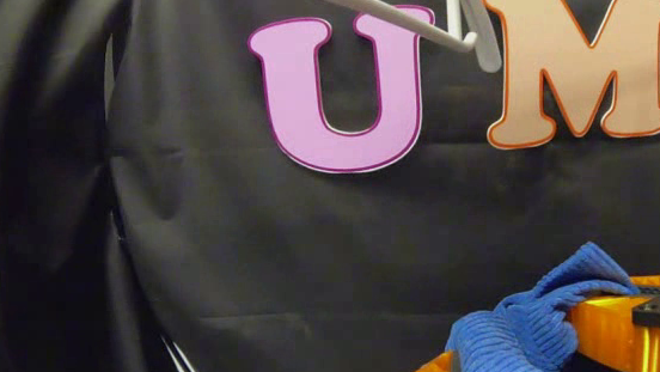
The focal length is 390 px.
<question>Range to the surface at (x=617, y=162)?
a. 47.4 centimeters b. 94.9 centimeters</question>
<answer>a.</answer>
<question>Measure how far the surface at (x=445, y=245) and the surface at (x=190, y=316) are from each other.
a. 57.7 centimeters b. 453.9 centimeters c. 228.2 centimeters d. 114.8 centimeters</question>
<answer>a.</answer>
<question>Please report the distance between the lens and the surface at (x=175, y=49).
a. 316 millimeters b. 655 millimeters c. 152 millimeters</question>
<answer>b.</answer>
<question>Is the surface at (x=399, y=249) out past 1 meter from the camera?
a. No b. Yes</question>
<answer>a.</answer>
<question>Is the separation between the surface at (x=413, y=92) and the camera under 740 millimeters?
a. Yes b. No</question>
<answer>a.</answer>
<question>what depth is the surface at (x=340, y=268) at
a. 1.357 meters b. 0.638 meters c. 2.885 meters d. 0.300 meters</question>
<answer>b.</answer>
